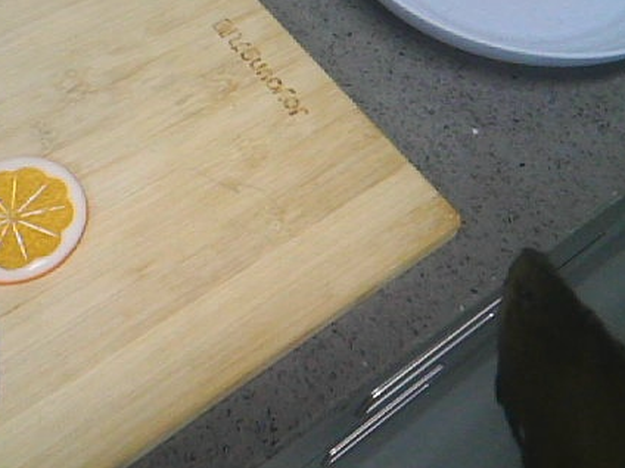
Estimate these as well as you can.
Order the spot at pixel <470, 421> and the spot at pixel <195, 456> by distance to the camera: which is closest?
spot at pixel <195, 456>
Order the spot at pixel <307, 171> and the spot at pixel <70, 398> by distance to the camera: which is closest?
spot at pixel <70, 398>
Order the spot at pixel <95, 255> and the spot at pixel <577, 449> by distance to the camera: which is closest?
spot at pixel <577, 449>
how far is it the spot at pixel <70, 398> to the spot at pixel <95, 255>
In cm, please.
5.7
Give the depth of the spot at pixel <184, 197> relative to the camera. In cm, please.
30.8
